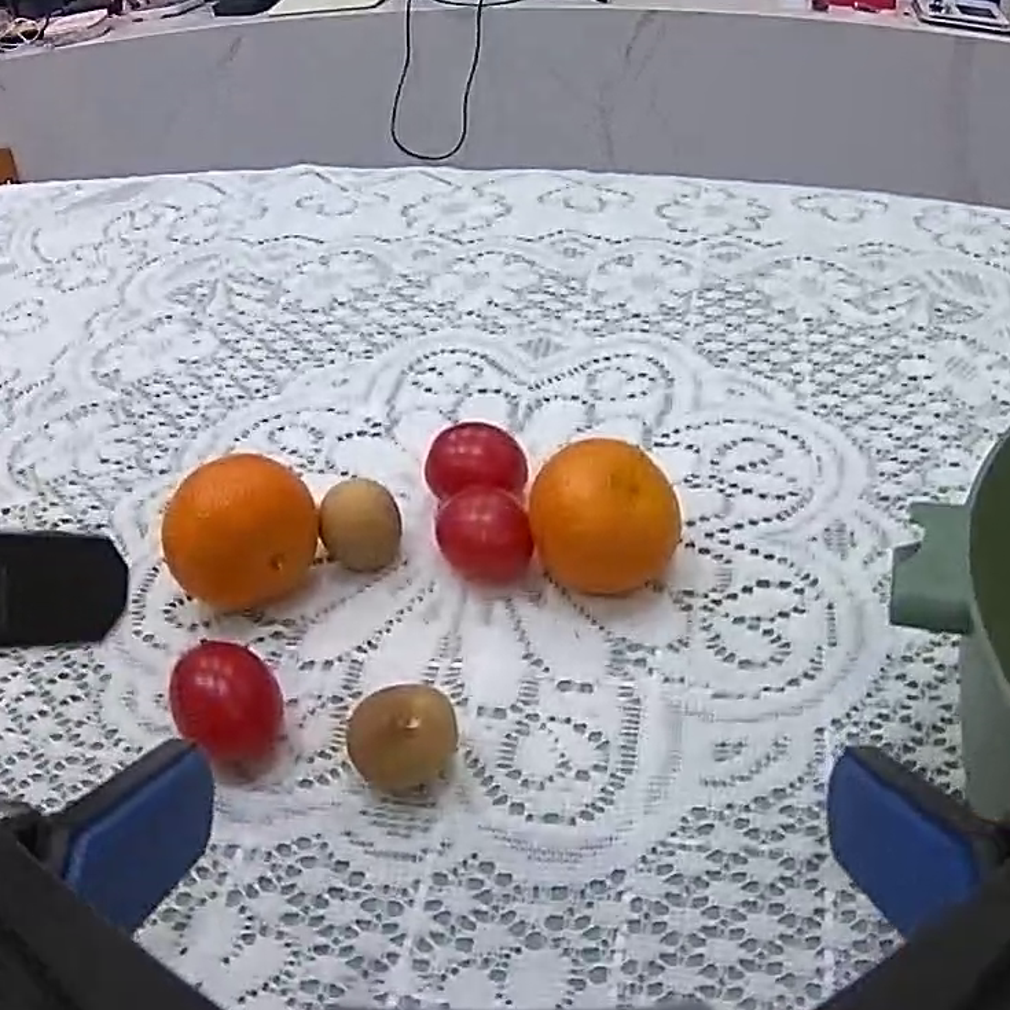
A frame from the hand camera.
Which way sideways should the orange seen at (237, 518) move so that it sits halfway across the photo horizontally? right
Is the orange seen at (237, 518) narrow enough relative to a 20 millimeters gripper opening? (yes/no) no
